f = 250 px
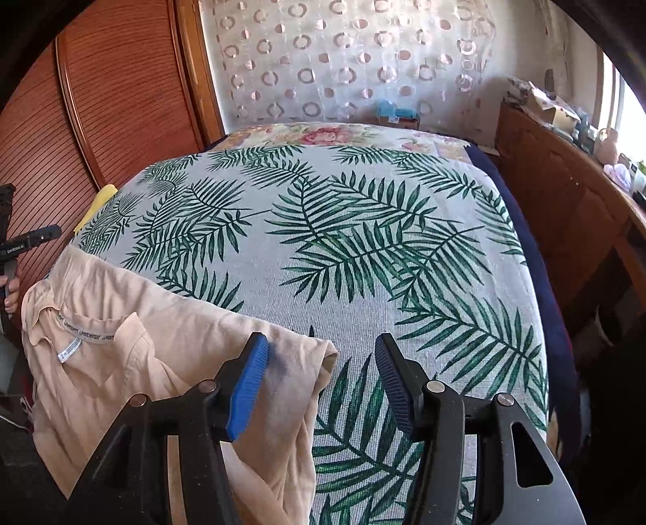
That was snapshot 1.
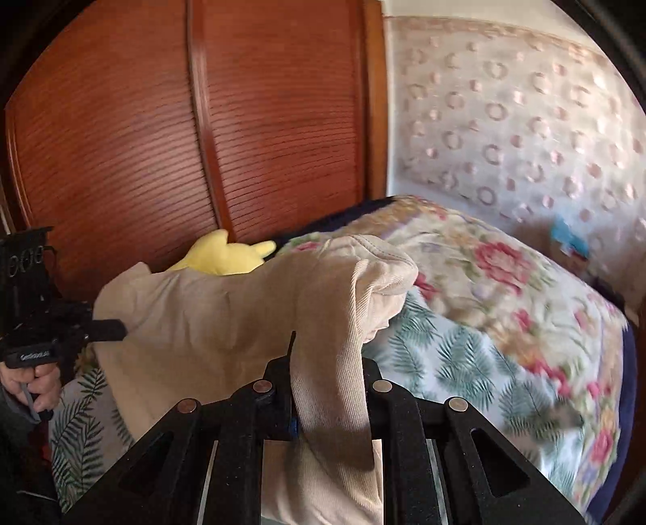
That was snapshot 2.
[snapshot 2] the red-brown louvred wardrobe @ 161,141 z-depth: 55.8 cm
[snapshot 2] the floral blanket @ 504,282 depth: 75.1 cm
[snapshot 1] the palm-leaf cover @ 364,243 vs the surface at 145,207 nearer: The palm-leaf cover @ 364,243
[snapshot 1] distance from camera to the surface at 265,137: 115.5 cm
